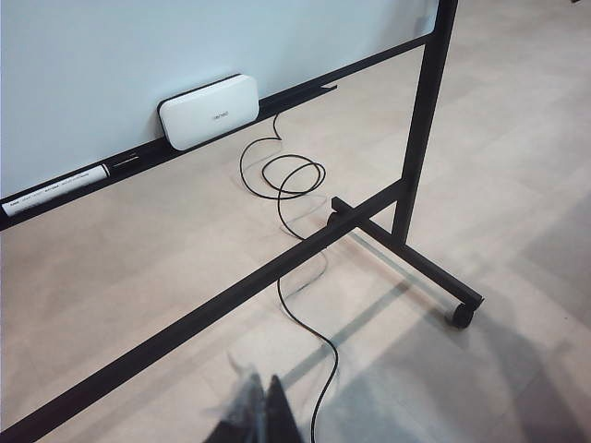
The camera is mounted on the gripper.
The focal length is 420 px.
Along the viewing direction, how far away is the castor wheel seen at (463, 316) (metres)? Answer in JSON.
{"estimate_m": 1.064}
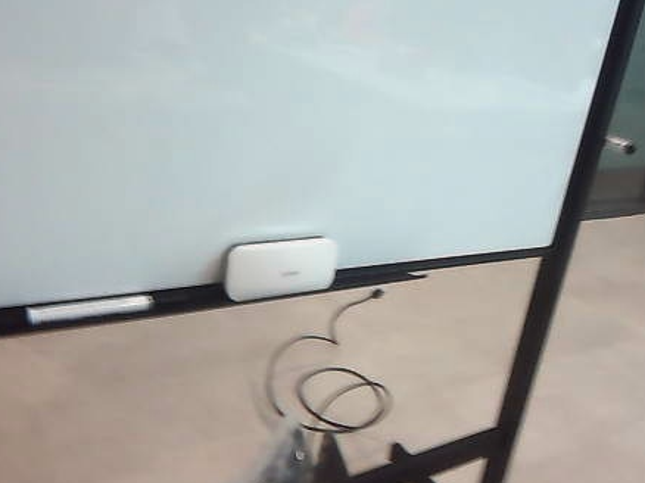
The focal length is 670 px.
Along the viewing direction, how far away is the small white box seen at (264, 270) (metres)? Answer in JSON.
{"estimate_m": 0.712}
